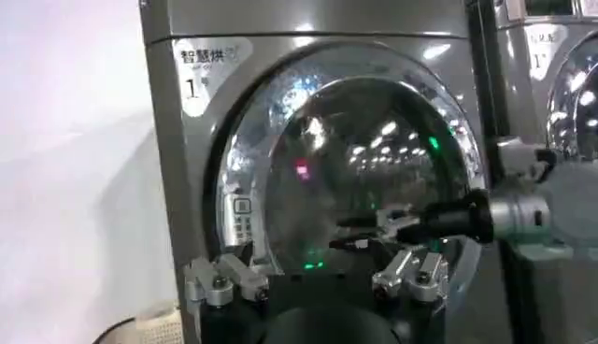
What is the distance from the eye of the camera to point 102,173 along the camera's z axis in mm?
1112

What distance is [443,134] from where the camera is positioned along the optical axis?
587 mm

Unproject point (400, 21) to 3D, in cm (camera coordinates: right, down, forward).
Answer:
(20.7, -30.2, 61.5)

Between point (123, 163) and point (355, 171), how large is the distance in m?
0.946

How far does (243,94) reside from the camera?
0.508 meters

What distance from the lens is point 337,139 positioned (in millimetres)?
559

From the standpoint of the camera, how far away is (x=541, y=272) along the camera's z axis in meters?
0.687

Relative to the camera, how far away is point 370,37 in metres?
0.591

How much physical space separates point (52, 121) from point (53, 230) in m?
0.381

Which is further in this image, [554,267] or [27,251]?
[27,251]

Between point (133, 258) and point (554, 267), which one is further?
point (133, 258)

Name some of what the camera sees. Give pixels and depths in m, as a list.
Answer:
- door [280,121]: 0.506 m

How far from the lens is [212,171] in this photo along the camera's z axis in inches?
19.10

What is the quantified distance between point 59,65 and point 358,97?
1.134 m

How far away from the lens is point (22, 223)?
40.04 inches

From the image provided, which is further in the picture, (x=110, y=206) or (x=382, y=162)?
(x=110, y=206)

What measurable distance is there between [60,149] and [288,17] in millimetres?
995

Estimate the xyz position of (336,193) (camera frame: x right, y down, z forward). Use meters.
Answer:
(0.071, 0.037, 0.552)
